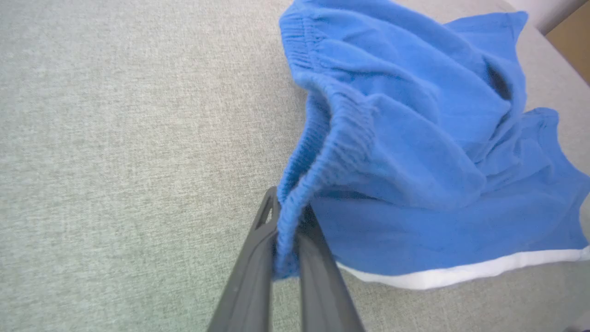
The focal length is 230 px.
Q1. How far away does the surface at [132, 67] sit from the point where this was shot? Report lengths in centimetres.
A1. 15.7 cm

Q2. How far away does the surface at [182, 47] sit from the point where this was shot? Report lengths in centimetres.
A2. 17.3 cm

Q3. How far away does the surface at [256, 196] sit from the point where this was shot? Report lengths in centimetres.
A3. 14.3 cm

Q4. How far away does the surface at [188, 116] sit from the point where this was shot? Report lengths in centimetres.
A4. 15.1 cm

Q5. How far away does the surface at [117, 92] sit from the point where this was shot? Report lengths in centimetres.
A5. 14.8 cm

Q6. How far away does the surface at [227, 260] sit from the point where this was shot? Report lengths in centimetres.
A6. 12.9 cm

